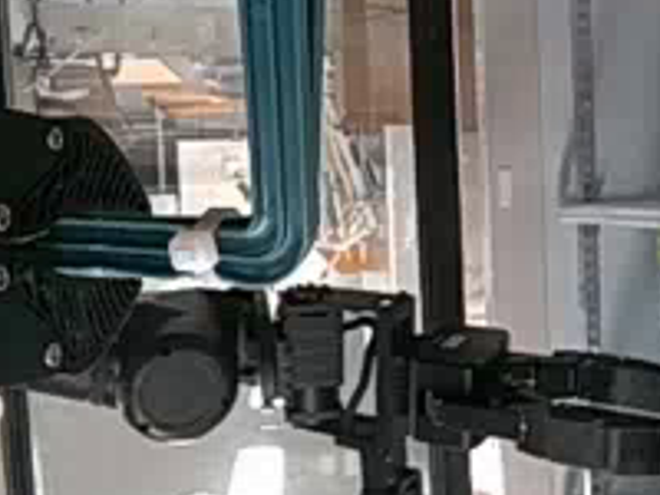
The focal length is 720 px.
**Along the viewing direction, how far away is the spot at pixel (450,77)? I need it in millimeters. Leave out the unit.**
716

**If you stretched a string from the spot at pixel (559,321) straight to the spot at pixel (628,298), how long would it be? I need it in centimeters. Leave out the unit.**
6.9

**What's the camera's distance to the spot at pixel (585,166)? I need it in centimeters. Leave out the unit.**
65.2

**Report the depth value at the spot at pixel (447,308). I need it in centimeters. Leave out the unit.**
72.0

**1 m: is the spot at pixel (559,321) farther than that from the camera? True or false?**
false

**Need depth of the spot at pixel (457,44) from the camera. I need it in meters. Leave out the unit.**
0.733

